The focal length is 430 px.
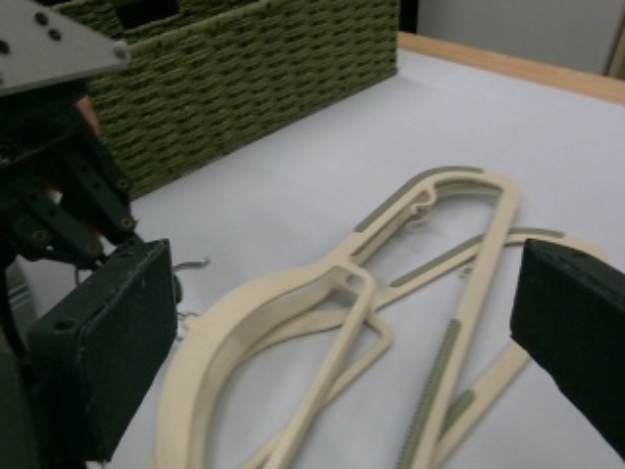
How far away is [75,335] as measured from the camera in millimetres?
61

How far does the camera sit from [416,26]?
1557 millimetres

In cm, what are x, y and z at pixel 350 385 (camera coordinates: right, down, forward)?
(2.0, 8.0, 22.3)

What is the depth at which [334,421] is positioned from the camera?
0.210m

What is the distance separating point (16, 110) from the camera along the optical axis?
0.559 feet

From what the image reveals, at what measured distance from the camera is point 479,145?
0.371 metres

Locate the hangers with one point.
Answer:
(333, 294)

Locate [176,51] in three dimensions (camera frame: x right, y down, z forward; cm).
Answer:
(-10.9, -14.7, 33.9)

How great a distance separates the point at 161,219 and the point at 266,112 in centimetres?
15.0

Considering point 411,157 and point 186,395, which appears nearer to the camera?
point 186,395

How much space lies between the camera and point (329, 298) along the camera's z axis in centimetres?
26.8

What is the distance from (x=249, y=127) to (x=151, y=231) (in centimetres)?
14.2

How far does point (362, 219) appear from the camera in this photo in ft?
1.047

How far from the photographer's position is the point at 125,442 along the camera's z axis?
8.48 inches

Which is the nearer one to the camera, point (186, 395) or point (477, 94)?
point (186, 395)

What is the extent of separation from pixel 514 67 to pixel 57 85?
50.7 cm

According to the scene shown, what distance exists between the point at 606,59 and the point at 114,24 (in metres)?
1.354

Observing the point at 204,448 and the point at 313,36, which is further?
the point at 313,36
